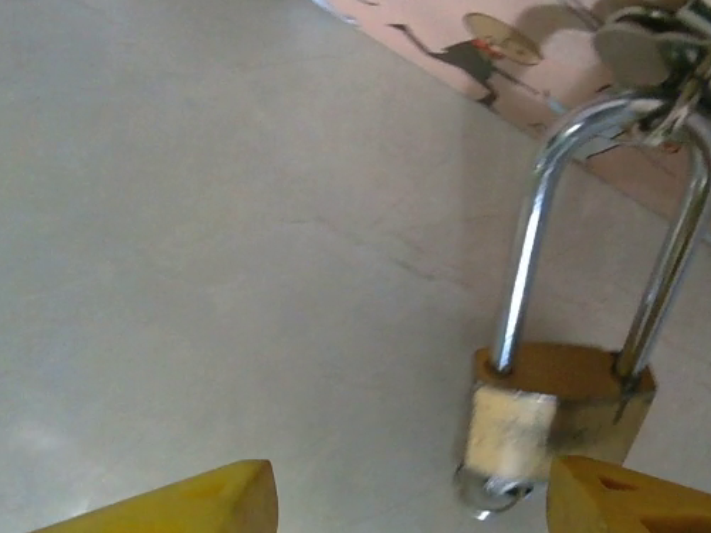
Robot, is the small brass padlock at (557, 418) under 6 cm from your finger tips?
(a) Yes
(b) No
a
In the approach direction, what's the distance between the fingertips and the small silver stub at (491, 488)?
1.2 cm
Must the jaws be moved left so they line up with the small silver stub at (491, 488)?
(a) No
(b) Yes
a
